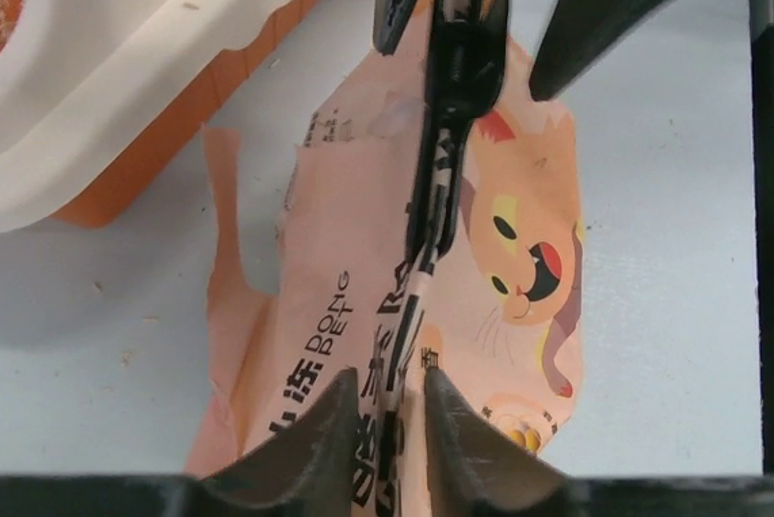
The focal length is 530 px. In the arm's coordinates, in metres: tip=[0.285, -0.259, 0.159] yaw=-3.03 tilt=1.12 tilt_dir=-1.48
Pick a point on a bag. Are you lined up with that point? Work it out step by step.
Bag: pixel (490, 314)
Spot straight below the gripper: (389, 371)
Gap right in the picture: about 0.037 m
Gap up in the picture: about 0.024 m
Picture right, in the arm's axes = (cos(yaw), sin(yaw)) = (cos(-3.03), sin(-3.03)) = (-0.994, -0.111)
Picture up, in the arm's axes = (-sin(yaw), cos(yaw)) = (0.111, -0.994)
Move = gap right * picture right + gap up * picture up = 0.037 * (-0.994, -0.111) + 0.024 * (0.111, -0.994) = (-0.034, -0.028) m
New position = tip + move = (0.285, -0.259) + (-0.034, -0.028) = (0.251, -0.287) m
Distance to move = sqrt((-0.034)^2 + (-0.028)^2) = 0.044 m
Lined up (within 0.02 m)? 0.044 >= 0.02, so no
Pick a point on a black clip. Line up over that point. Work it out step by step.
Black clip: pixel (465, 65)
Spot straight below the gripper: (389, 371)
Gap right in the picture: about 0.020 m
Gap up in the picture: about 0.079 m
Picture right, in the arm's axes = (cos(yaw), sin(yaw)) = (cos(-3.03), sin(-3.03)) = (-0.994, -0.111)
Picture up, in the arm's axes = (-sin(yaw), cos(yaw)) = (0.111, -0.994)
Move = gap right * picture right + gap up * picture up = 0.020 * (-0.994, -0.111) + 0.079 * (0.111, -0.994) = (-0.011, -0.081) m
New position = tip + move = (0.285, -0.259) + (-0.011, -0.081) = (0.274, -0.340) m
Distance to move = sqrt((-0.011)^2 + (-0.081)^2) = 0.082 m
Lined up to begin with (within 0.02 m)? 0.082 >= 0.02, so no
